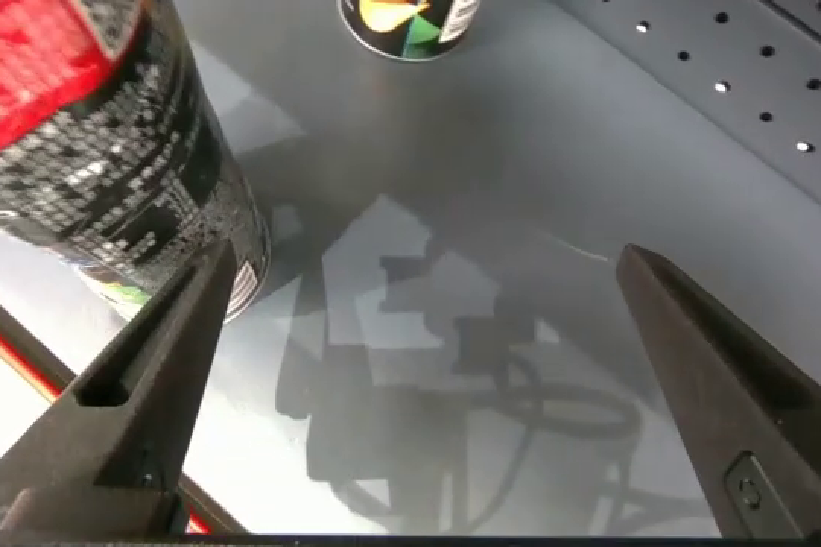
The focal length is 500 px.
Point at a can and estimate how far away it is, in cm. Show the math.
Pixel: (412, 29)
Opposite edges: (351, 30), (465, 30)
Size in the image = 465 − 351 = 114 px
Actual size ≈ 6.1 cm
Distance from the camera = focal length × actual size ÷ size in the image = 500 × 6.1 ÷ 114 = 26.8 cm
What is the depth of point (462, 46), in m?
0.286
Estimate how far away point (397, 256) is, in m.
0.237
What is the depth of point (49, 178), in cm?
7.5
